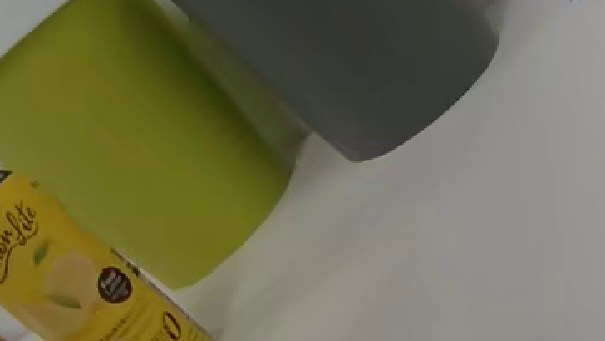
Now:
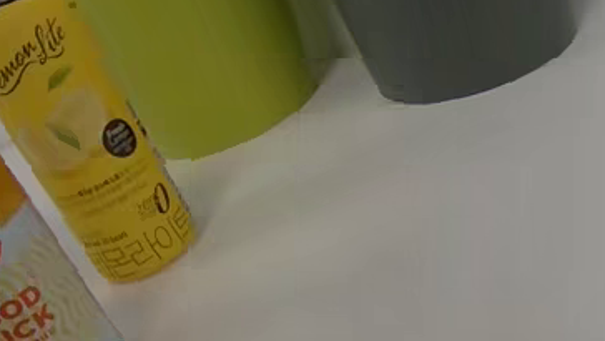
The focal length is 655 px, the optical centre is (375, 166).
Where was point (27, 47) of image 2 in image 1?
[5, 235]
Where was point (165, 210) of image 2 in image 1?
[178, 336]
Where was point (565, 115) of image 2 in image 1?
[505, 120]
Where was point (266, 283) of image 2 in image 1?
out of view
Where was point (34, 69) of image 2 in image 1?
[16, 252]
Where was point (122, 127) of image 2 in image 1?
[113, 274]
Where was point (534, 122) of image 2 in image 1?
[480, 136]
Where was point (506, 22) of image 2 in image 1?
[427, 56]
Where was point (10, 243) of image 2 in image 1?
out of view
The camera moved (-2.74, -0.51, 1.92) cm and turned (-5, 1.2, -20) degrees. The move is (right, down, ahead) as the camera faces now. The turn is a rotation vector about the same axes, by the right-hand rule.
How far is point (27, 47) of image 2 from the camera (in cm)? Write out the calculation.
Same point in image 1: (5, 235)
Lens distortion: small
With the camera's turn undone = (5, 235) rotated by (5, -1.2, 20) degrees = (-6, 44)
Parallax in x = -6 - 27 = -33 px
Pixels from centre = -6 - 375 = -381 px
Depth = (focal length × move right - pixels from centre × move ahead) / parallax = (655 × (-2.74) - (-381) × 1.92) / (-33) = (-1794.7 - (-731.52)) / (-33) = -1063.18 / (-33) = 32.2 cm
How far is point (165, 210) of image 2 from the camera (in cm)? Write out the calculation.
Same point in image 1: (178, 336)
Lens distortion: small
With the camera's turn undone = (178, 336) rotated by (5, -1.2, 20) degrees = (130, 199)
Parallax in x = 130 - 165 = -35 px
Pixels from centre = 130 - 375 = -245 px
Depth = (focal length × move right - pixels from centre × move ahead) / parallax = (655 × (-2.74) - (-245) × 1.92) / (-35) = (-1794.7 - (-470.4)) / (-35) = -1324.3 / (-35) = 37.8 cm
